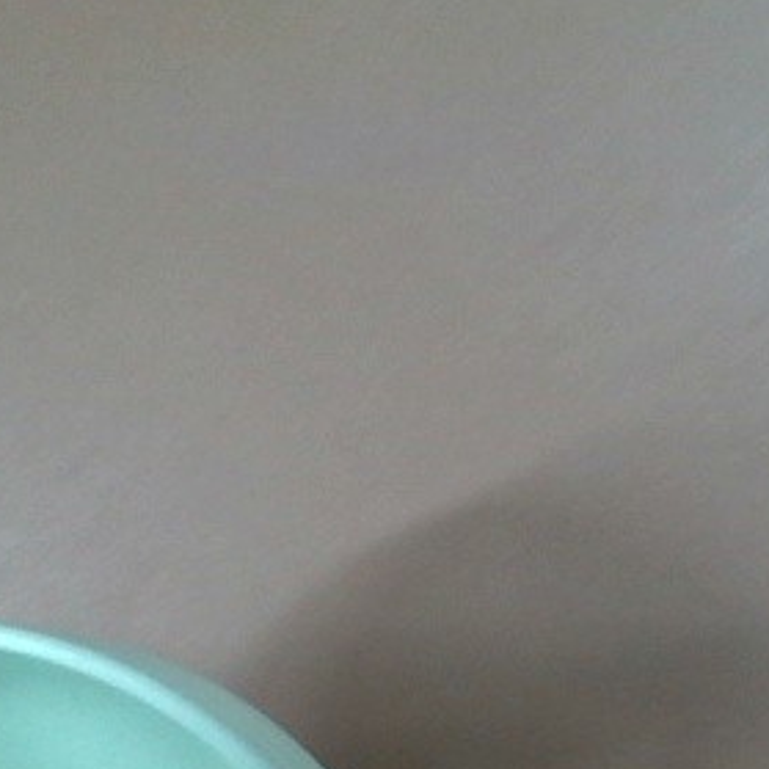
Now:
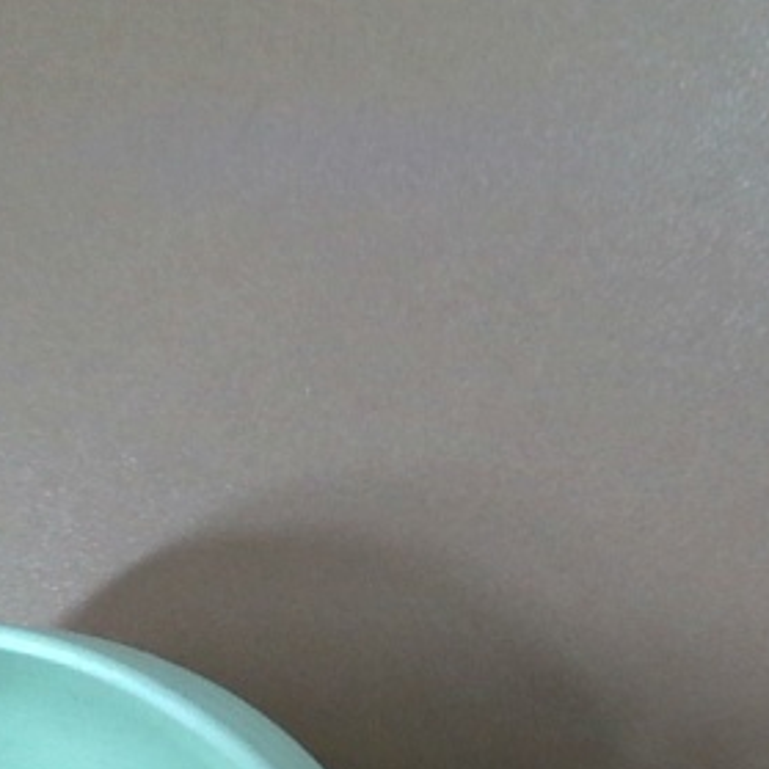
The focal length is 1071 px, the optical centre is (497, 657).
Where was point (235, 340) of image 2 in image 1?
[37, 615]
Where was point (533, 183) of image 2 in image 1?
[243, 540]
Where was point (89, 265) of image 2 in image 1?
out of view
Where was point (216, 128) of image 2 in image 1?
[33, 472]
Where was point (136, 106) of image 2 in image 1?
out of view
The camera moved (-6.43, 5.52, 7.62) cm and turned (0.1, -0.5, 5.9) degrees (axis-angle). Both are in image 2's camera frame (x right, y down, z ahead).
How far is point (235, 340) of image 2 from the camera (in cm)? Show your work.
Match in image 1: (37, 615)
Lens distortion: small
Without the rotation = (37, 615) rotated by (-0.1, 0.5, -5.9) degrees = (46, 664)
Disparity in y = 664 - 340 = 324 px
Pixels from centre = 664 - 657 = 7 px
Depth = (focal length * move down - pixels from centre * move ahead) / disparity = (1071 * 5.52 - 7 * 7.62) / 324 = (5911.92 - 53.34) / 324 = 5858.58 / 324 = 18.1 cm
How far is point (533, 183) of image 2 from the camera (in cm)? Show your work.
Match in image 1: (243, 540)
Lens distortion: small
Without the rotation = (243, 540) rotated by (-0.1, 0.5, -5.9) degrees = (242, 568)
Disparity in y = 568 - 183 = 385 px
Pixels from centre = 568 - 657 = -89 px
Depth = (focal length * move down - pixels from centre * move ahead) / disparity = (1071 * 5.52 - (-89) * 7.62) / 385 = (5911.92 - (-678.18)) / 385 = 6590.1 / 385 = 17.1 cm
